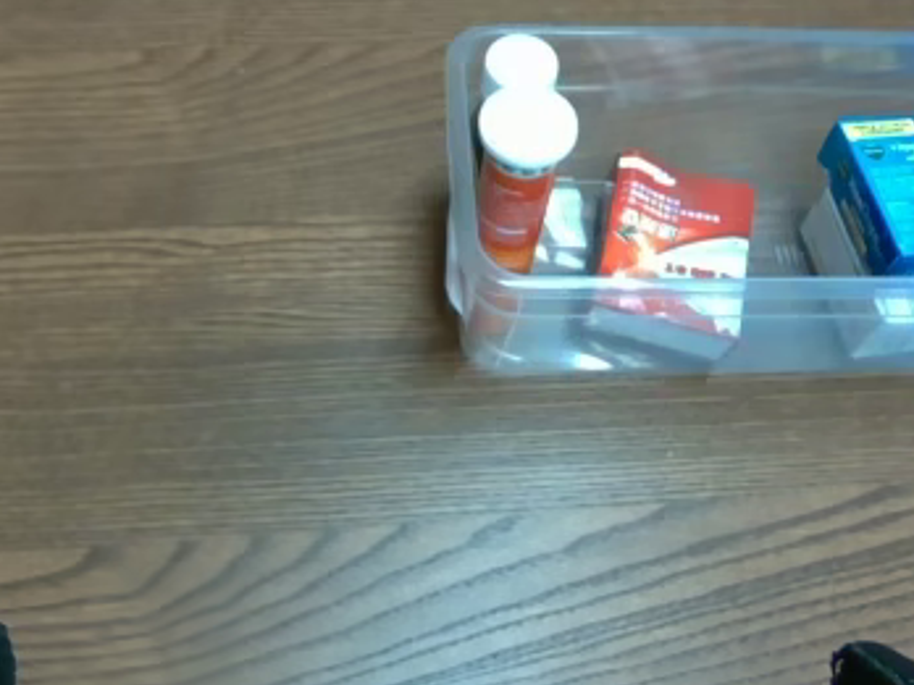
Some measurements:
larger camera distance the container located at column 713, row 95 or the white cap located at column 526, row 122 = container
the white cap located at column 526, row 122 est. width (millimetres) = 34
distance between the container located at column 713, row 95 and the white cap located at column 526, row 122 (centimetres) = 16
